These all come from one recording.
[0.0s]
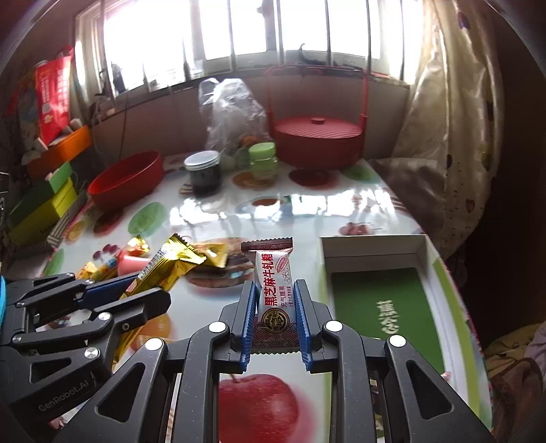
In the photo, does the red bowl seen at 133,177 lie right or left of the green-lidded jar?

Left.

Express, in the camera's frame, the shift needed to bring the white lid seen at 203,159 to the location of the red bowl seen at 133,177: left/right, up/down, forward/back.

Left 162 mm / down 23 mm / back 5 mm.

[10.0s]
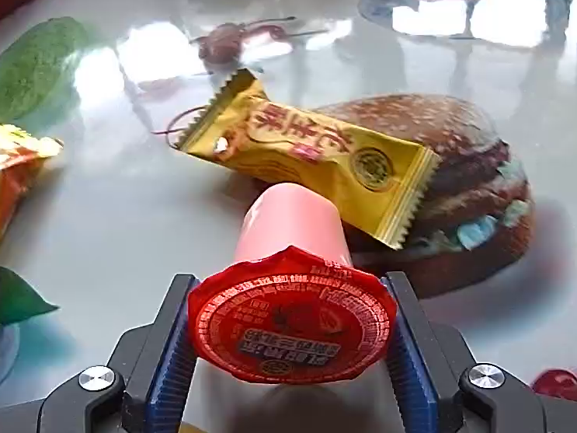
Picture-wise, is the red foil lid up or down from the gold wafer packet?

Down.

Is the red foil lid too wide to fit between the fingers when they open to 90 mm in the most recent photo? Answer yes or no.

No.

